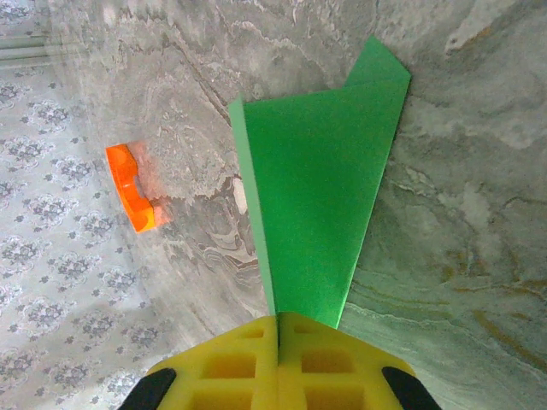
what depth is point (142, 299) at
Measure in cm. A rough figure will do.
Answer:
Its depth is about 65 centimetres.
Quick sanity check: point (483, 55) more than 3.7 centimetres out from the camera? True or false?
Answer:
true
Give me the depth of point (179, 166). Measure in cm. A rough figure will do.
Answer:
22 centimetres or so.
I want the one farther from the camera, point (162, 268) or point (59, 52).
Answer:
That would be point (59, 52).
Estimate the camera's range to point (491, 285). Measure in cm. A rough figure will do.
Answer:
7 centimetres from the camera.
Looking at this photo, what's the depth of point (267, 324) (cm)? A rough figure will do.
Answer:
It's 8 centimetres away.
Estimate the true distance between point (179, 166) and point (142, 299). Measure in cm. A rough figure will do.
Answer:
Just about 52 centimetres.
